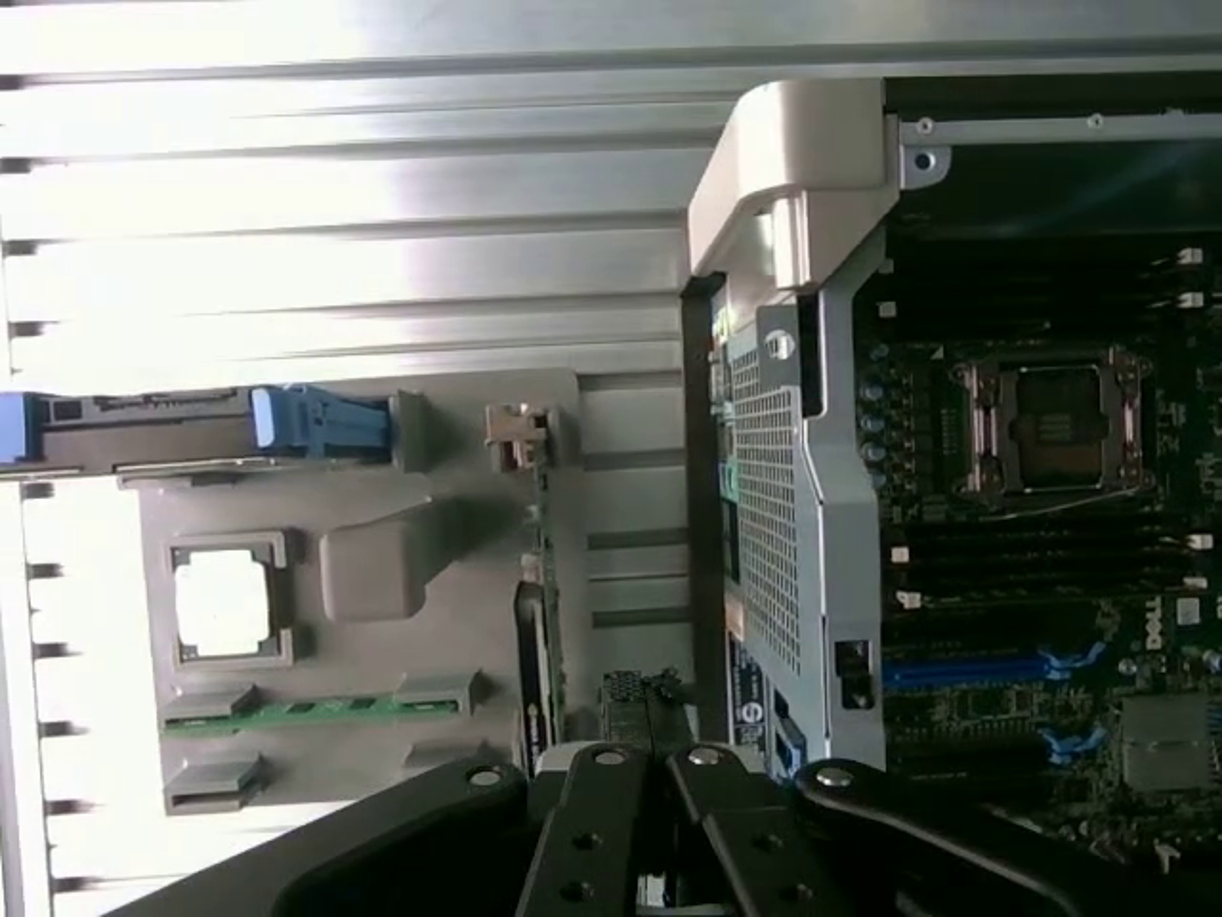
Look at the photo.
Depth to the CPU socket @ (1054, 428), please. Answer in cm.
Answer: 36.2 cm
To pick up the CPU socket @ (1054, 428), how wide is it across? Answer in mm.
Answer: 86 mm
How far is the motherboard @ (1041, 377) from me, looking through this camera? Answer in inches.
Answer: 14.2 in
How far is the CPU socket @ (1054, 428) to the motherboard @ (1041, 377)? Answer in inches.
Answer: 1.0 in
